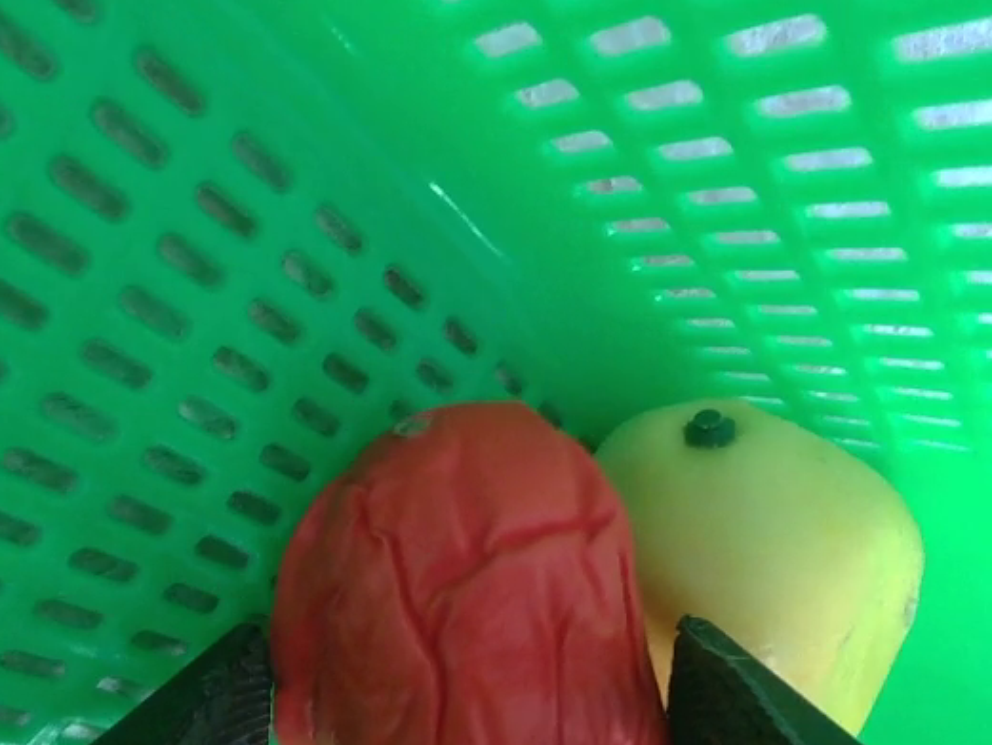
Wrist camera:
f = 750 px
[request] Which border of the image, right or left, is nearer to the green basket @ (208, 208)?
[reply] left
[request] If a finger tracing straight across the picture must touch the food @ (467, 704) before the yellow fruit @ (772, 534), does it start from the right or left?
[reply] left
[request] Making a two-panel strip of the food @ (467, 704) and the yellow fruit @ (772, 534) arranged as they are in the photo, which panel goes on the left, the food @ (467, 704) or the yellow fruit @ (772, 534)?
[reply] the food
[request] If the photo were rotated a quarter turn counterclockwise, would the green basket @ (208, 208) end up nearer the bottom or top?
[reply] bottom
